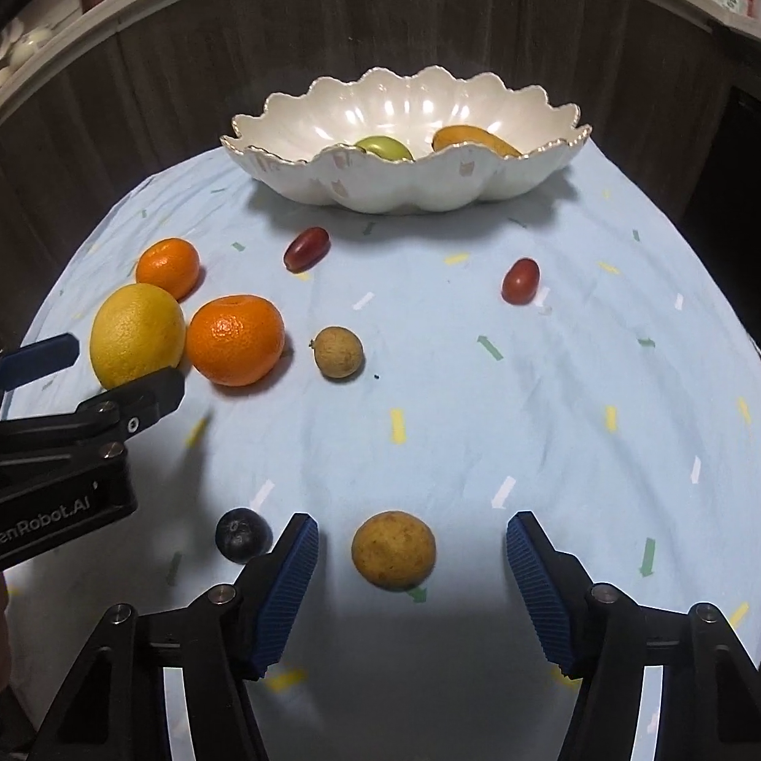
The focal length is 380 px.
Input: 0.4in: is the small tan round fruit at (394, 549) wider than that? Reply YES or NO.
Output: YES.
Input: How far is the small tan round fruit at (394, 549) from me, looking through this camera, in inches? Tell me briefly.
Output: Roughly 4.5in from the viewpoint.
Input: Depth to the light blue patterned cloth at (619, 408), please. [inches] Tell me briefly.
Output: I'd say 6.1in.
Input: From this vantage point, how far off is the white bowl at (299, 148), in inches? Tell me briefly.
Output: Somewhere near 10.7in.
